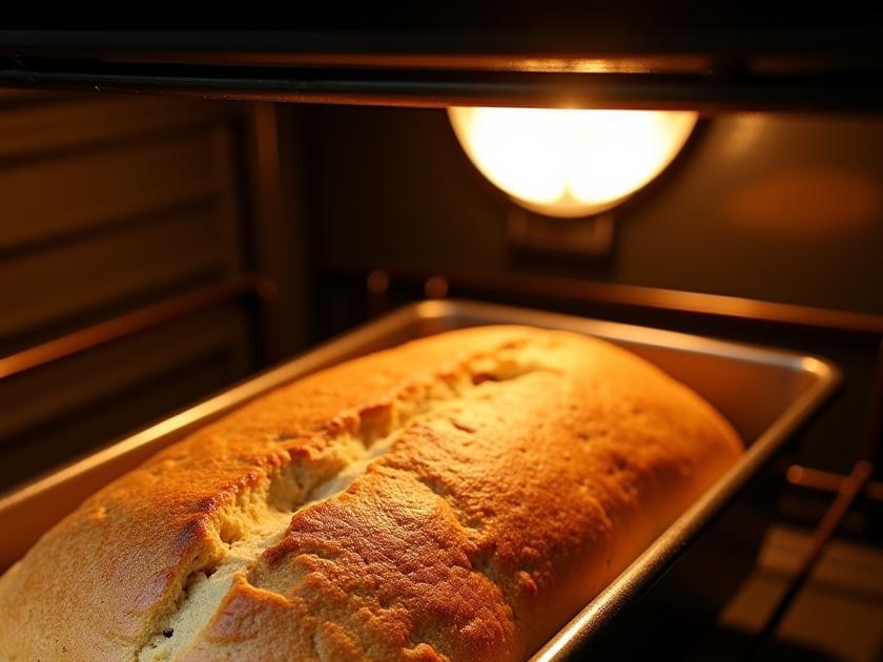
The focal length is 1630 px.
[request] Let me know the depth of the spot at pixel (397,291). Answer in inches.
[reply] Its depth is about 27.1 in.
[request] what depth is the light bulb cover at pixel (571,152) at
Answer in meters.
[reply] About 0.556 m from the camera.
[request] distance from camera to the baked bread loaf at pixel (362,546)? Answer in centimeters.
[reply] Depth: 39.8 cm.
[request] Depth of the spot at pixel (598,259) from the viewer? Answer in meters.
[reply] Roughly 0.618 m from the viewpoint.
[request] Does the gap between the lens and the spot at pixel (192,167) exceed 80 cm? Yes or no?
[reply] no
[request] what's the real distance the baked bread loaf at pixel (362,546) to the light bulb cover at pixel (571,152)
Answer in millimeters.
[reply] The distance is about 220 mm.
